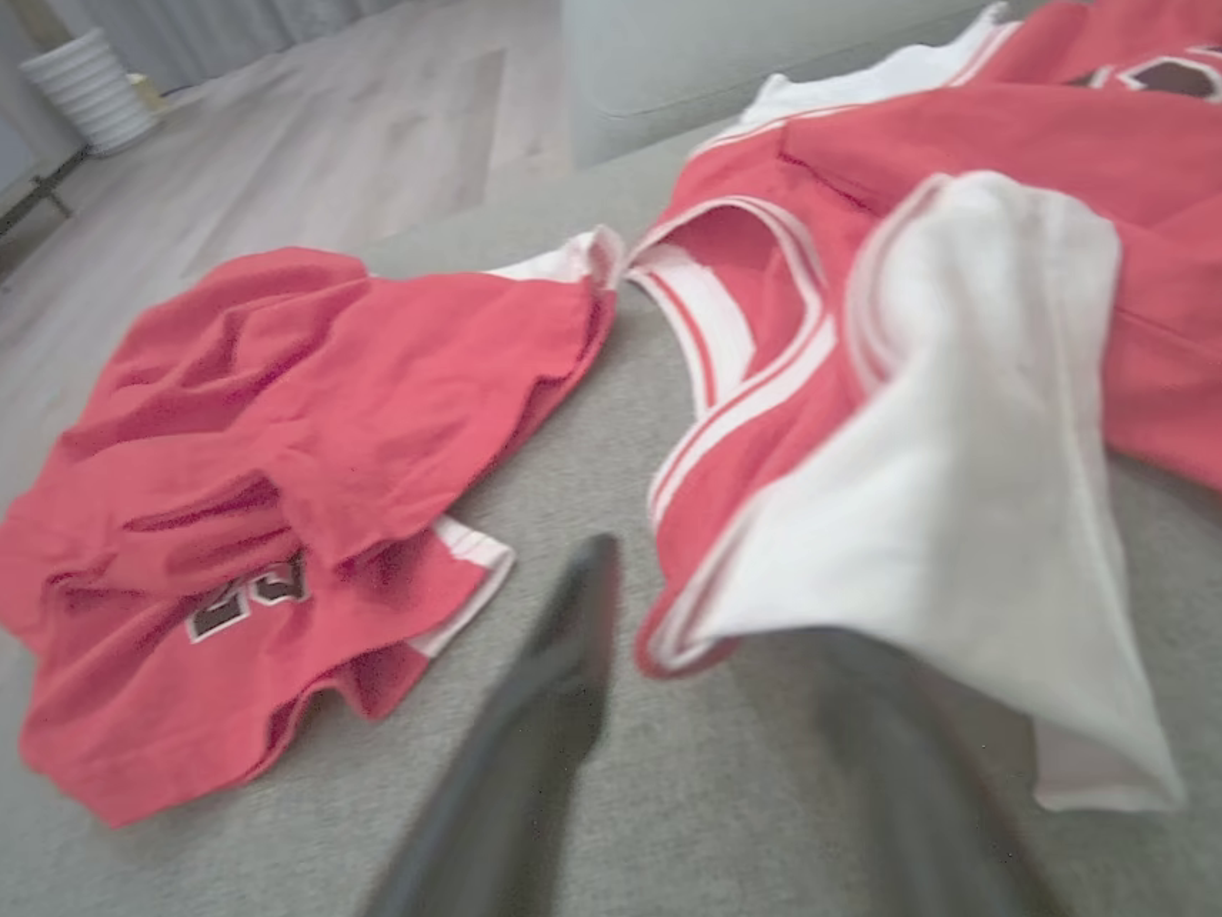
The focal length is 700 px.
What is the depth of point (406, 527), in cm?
19.5
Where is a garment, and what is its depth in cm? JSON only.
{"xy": [229, 564], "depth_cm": 19.0}
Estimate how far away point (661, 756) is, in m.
0.153
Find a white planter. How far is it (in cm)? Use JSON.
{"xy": [77, 72], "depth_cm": 236.8}
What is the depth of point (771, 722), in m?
0.152
